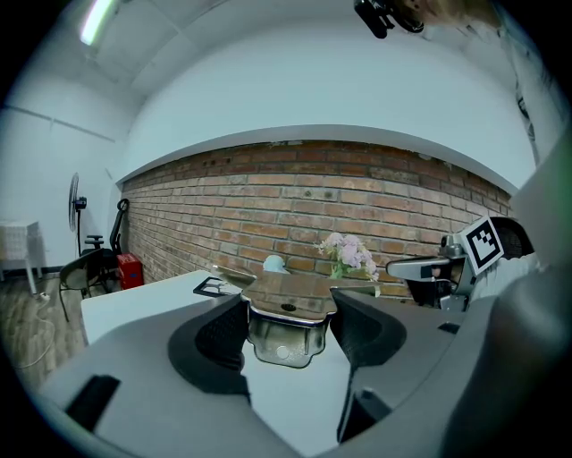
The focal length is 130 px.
<question>Relative to the point located at (287, 301), how far back does pixel (340, 196) sit?</question>
<answer>About 44.5 cm further away.</answer>
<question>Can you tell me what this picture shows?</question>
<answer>A wide-angle view from a gripper over a white table in a room with a brick and white wall, with flowers, a second device bearing a black-and-white marker, and a fan and chair off to the left.</answer>
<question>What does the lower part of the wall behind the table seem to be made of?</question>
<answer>Reddish-brown brick</answer>
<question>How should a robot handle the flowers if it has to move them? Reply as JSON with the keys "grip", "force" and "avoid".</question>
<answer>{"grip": "hold by the base or the stems", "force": "gentle", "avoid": "squeezing or brushing the petals"}</answer>
